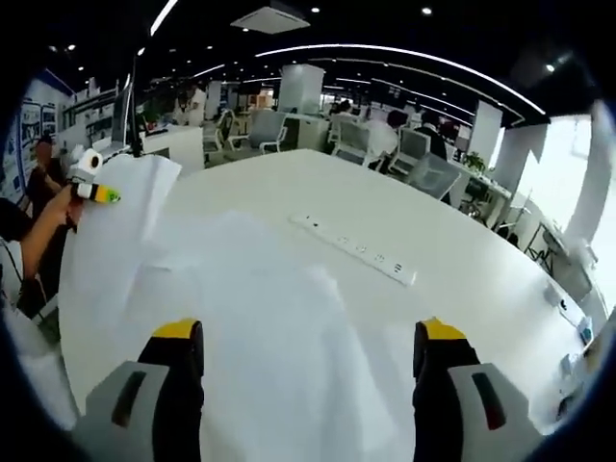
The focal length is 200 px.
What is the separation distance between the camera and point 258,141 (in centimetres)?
218.6

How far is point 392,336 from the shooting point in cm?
24.7

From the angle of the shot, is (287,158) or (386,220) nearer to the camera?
(386,220)

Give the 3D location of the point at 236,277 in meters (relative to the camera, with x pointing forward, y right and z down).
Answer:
(0.303, -0.115, 0.070)

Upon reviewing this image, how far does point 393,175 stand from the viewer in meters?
2.101

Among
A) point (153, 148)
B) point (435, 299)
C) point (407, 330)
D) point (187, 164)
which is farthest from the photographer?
point (187, 164)

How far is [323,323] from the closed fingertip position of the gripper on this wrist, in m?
0.148

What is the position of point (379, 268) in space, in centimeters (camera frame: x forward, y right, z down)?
(36.5, 13.5, 6.5)

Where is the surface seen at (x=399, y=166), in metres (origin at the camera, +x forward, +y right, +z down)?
(2.028, 1.028, -0.753)

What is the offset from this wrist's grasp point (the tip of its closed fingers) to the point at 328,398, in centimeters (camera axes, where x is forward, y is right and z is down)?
(4.6, 1.2, 13.2)

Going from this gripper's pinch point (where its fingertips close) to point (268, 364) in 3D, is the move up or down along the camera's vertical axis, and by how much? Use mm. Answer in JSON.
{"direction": "down", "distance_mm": 100}

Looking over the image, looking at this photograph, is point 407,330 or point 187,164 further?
point 187,164

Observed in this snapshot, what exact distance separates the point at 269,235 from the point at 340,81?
698.6 centimetres

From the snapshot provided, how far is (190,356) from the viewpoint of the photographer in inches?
2.80

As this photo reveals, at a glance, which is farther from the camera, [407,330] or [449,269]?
[449,269]

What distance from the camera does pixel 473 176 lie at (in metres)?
2.114

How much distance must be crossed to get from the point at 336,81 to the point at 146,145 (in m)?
6.252

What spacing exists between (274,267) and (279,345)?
0.139 meters

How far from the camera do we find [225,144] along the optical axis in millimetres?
2241

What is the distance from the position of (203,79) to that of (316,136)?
15.814ft

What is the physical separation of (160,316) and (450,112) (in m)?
6.804

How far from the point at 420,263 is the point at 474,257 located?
23.9 centimetres

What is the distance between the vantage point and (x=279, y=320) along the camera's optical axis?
0.837 feet

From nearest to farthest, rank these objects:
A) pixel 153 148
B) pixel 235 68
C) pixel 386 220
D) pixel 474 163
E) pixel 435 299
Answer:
pixel 435 299
pixel 386 220
pixel 153 148
pixel 474 163
pixel 235 68

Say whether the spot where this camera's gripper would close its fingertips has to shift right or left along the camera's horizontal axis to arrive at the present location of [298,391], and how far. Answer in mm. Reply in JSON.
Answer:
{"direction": "left", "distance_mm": 22}

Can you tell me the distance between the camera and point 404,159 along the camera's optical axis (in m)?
1.964

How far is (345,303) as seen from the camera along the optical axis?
0.291 metres
